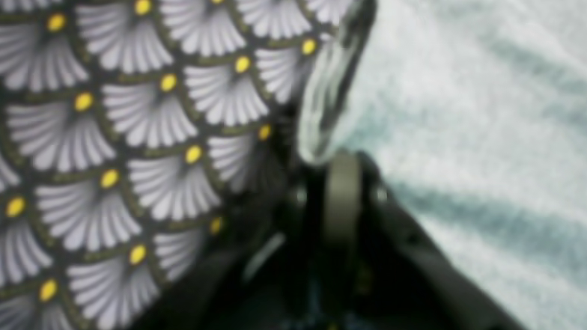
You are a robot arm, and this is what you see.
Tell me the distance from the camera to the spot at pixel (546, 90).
About 0.181 m.
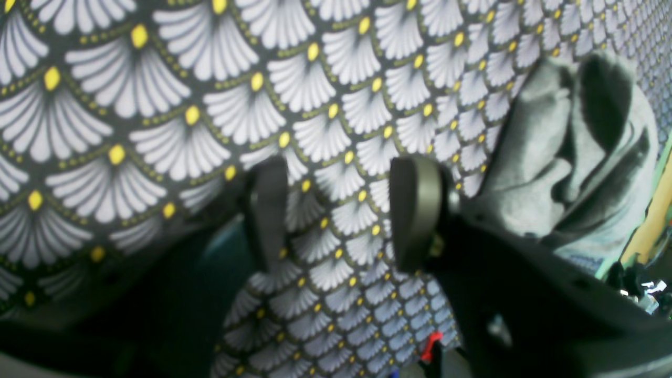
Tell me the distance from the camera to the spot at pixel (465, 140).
About 0.203 m.
